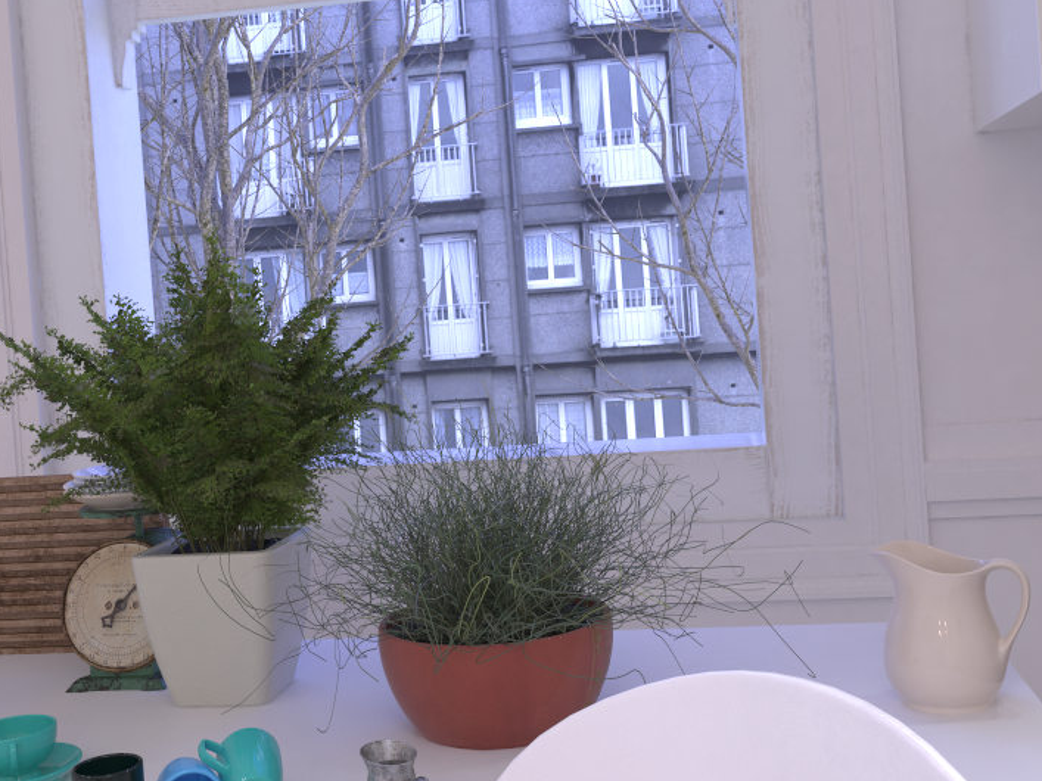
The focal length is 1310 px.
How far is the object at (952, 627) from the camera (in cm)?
129.1
